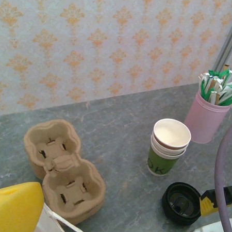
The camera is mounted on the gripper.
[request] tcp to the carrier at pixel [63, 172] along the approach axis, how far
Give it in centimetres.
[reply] Roughly 24.4 cm.
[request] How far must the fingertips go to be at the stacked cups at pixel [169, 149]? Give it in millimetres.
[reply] My estimate: 360 mm.
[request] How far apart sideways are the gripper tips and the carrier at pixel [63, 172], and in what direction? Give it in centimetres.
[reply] My estimate is 15.5 cm left.
